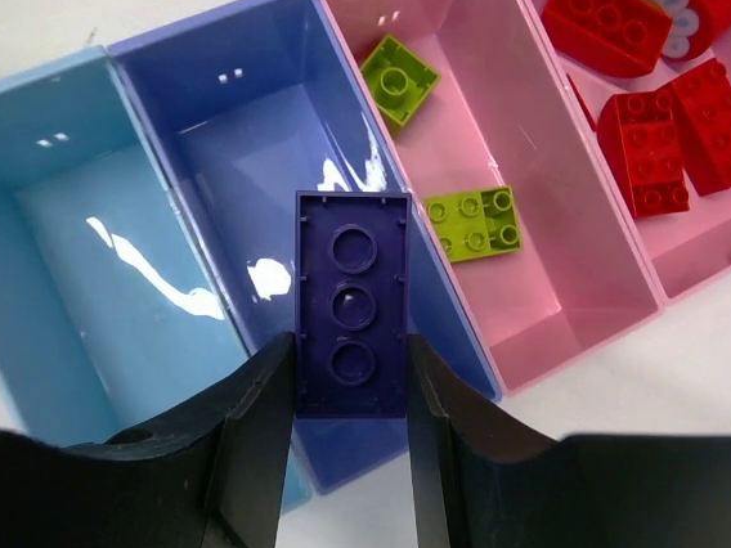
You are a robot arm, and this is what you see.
Q: distance camera the violet tray at (x=206, y=118)
Measure in inches.
A: 9.4in
Q: distance camera the pink tray at (x=552, y=299)
Measure in inches.
A: 10.2in
Q: distance camera pixel (x=89, y=331)
Measure in inches.
A: 8.9in
Q: distance camera pixel (x=494, y=436)
Measure in inches.
A: 2.9in
Q: distance camera pixel (x=456, y=288)
Measure in inches.
A: 7.2in
Q: distance camera pixel (x=126, y=421)
Measure in inches.
A: 8.9in
Q: Estimate the camera's range to pixel (x=660, y=245). Measure in inches.
A: 10.6in
